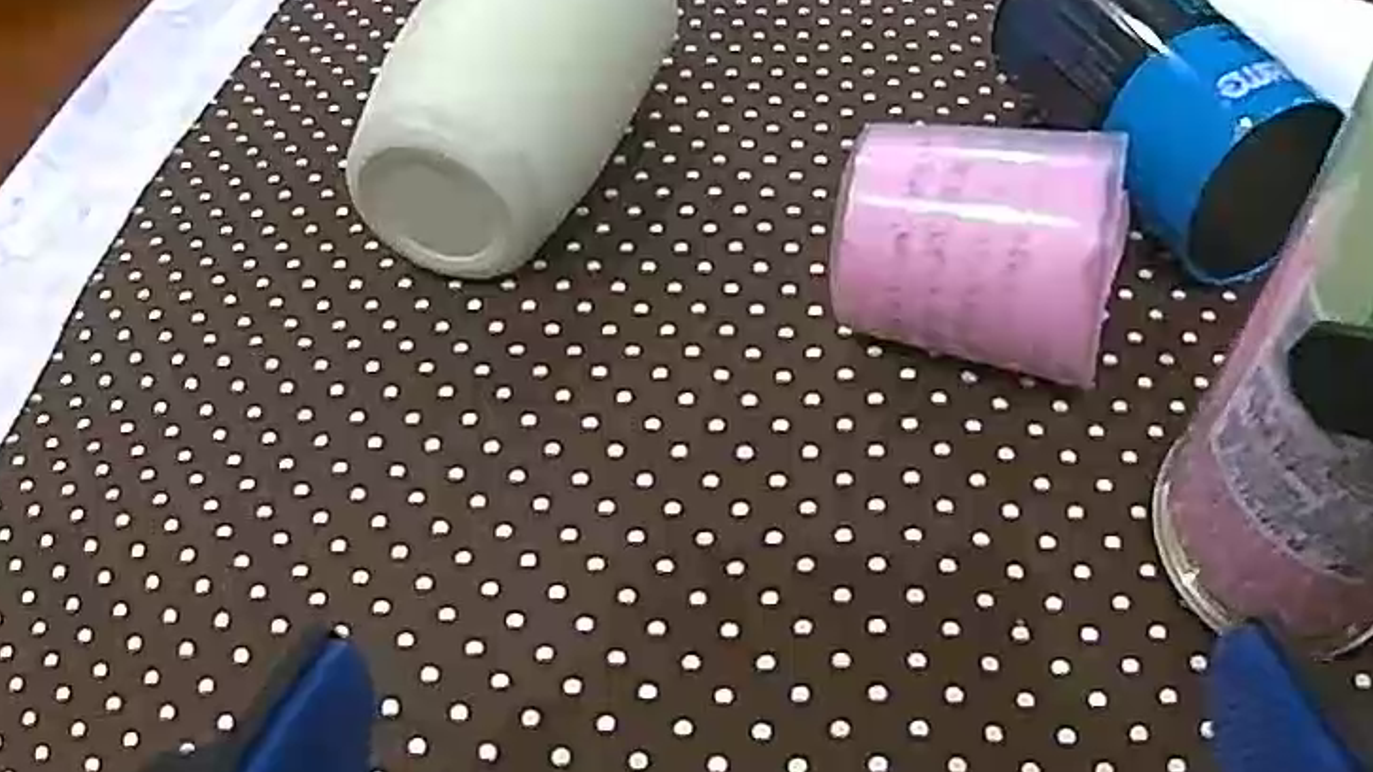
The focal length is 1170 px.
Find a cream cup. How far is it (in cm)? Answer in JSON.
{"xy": [514, 91], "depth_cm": 29.7}
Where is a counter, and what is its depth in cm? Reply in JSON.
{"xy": [703, 572], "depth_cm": 25.9}
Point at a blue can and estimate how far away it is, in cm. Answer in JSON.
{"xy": [1166, 129], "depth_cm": 30.0}
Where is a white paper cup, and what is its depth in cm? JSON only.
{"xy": [1317, 34], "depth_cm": 32.5}
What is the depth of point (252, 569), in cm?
25.7
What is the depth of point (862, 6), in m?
0.434
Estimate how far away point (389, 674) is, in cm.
23.8
